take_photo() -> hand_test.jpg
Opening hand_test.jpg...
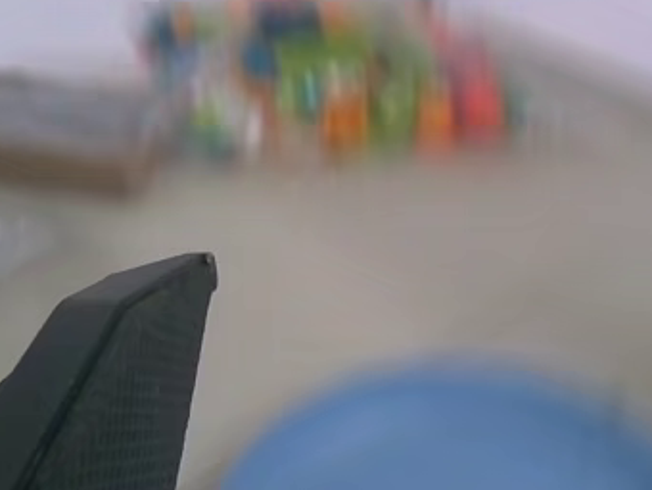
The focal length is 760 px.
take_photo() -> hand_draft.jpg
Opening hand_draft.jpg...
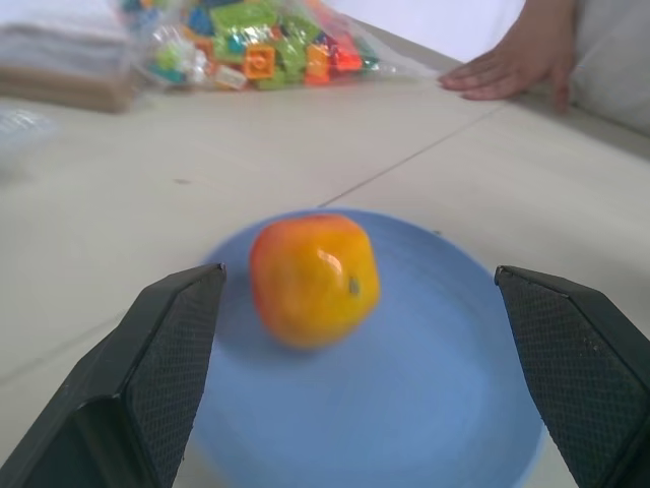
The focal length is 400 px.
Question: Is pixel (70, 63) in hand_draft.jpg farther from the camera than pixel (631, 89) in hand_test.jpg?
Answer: No

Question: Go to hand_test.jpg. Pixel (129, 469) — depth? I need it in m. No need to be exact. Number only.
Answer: 0.08

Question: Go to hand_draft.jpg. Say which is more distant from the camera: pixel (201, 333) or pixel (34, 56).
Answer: pixel (34, 56)

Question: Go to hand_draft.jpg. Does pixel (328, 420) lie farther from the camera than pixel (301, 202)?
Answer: No

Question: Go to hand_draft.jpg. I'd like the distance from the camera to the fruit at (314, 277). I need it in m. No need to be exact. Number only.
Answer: 0.18

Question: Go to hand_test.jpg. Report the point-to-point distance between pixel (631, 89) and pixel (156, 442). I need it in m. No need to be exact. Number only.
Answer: 0.77

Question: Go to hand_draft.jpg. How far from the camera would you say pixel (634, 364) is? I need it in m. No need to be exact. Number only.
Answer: 0.06

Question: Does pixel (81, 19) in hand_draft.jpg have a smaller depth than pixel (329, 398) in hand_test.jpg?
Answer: No

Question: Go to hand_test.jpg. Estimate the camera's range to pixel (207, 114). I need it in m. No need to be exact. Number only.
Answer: 0.56

